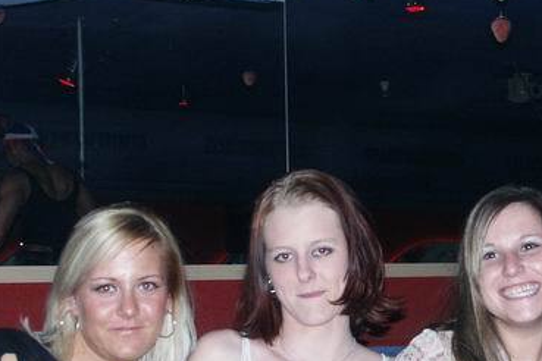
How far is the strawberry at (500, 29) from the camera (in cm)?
255.0
